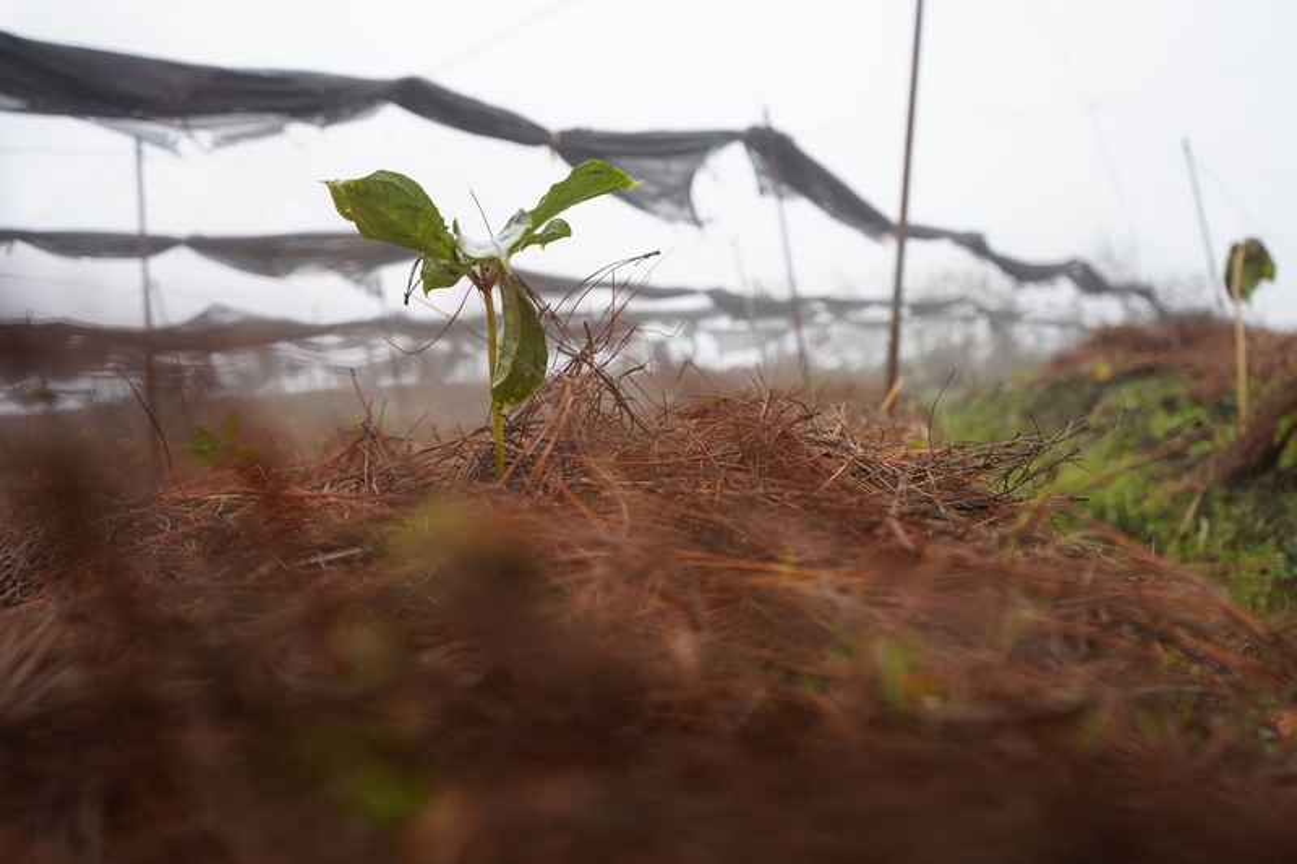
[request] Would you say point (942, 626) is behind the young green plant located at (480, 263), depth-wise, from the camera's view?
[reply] no
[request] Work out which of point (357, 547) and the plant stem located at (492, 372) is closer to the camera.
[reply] point (357, 547)
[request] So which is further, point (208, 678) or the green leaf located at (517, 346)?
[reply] the green leaf located at (517, 346)
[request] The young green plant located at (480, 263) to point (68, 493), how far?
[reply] 238mm
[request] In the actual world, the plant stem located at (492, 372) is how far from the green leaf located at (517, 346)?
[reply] 35mm
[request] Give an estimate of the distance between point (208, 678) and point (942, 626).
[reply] 274mm
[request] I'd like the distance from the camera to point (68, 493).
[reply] 403mm
